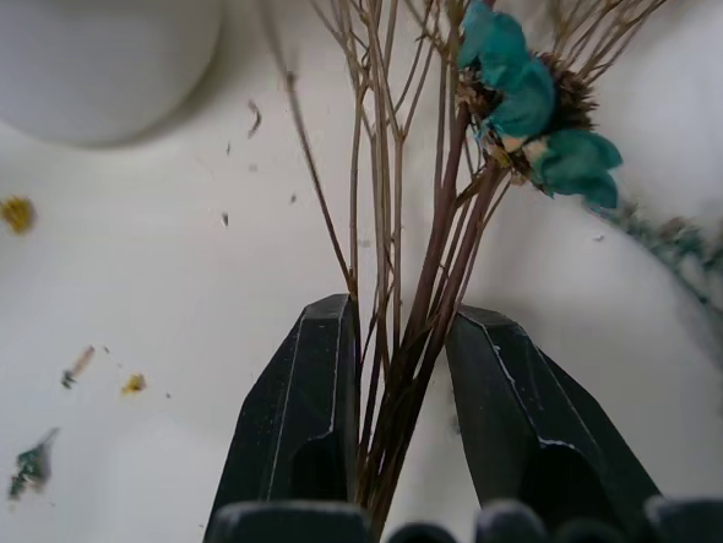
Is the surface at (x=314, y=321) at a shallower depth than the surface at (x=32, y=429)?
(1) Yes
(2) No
(1)
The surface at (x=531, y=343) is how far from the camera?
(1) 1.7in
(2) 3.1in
(2)
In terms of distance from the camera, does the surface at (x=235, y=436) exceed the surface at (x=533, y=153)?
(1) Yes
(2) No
(2)
